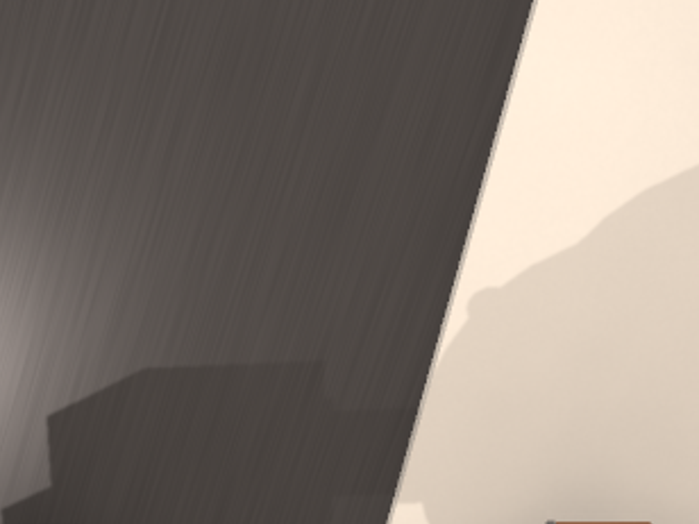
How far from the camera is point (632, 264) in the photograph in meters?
0.115

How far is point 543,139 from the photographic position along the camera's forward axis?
11.2cm

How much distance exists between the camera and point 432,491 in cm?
11.7

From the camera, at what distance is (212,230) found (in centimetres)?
11.0

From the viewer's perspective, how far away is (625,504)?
120mm

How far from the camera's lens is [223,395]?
11.4 centimetres

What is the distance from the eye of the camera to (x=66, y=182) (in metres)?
0.107

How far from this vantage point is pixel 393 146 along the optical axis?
0.367ft
